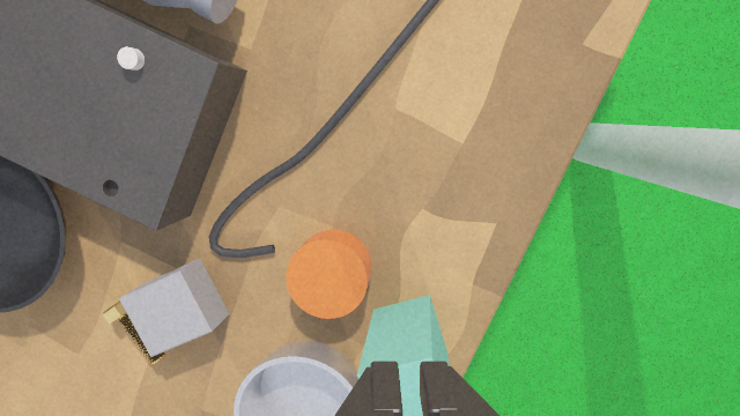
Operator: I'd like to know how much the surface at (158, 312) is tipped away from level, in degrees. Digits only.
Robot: 0
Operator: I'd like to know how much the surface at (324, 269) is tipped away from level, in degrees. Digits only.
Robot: 0
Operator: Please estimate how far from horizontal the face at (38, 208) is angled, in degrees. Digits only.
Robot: 0
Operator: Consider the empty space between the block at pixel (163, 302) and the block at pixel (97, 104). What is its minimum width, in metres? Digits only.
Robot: 0.029
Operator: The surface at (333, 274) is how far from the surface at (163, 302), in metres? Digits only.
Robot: 0.110
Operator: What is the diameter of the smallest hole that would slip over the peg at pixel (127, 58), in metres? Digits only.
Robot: 0.011
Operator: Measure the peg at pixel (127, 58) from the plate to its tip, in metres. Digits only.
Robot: 0.007
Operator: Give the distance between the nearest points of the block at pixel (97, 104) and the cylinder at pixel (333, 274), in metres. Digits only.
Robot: 0.076
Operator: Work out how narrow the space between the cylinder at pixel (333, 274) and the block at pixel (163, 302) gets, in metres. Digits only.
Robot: 0.056
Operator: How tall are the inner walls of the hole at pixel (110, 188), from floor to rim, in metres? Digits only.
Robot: 0.006
